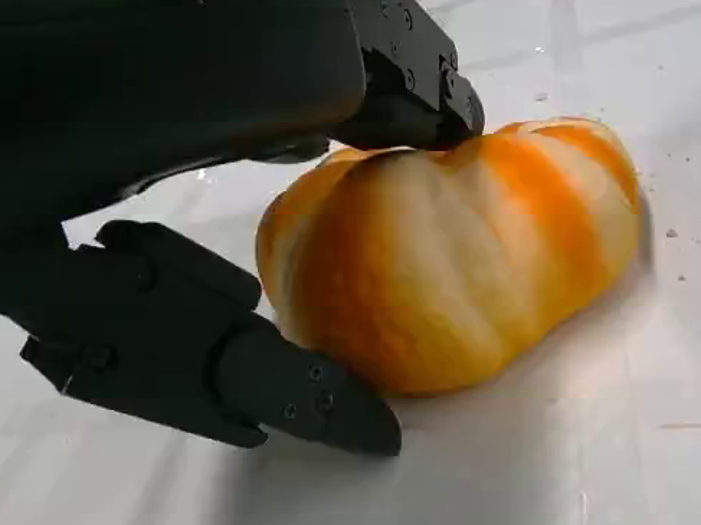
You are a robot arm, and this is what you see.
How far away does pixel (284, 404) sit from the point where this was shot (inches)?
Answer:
Somewhere near 4.1 in.
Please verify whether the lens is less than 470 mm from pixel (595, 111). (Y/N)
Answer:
Y
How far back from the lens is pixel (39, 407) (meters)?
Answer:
That's 0.207 m.
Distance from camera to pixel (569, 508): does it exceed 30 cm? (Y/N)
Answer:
N
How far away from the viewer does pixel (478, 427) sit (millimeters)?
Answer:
It's 133 mm away.
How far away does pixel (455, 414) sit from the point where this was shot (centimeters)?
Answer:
Depth: 13.8 cm.
